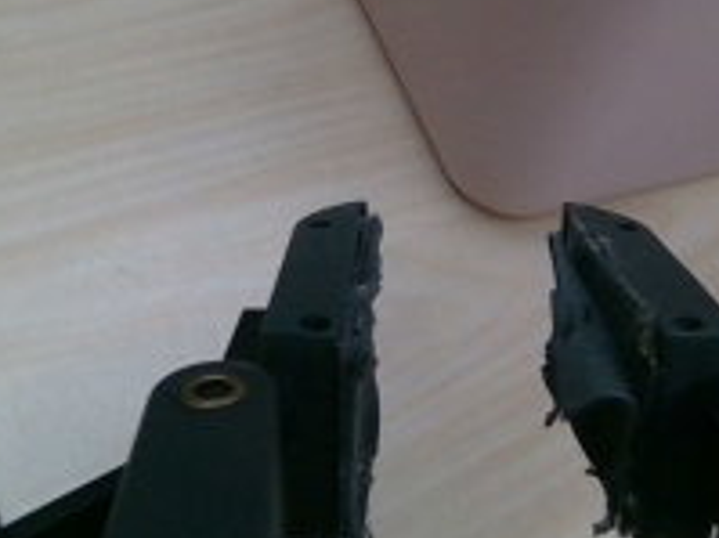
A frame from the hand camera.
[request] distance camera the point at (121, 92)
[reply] 214 mm
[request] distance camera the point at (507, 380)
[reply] 184 mm
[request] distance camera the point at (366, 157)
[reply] 214 mm
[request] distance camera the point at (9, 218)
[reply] 190 mm
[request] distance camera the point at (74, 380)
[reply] 172 mm
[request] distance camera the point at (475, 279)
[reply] 198 mm
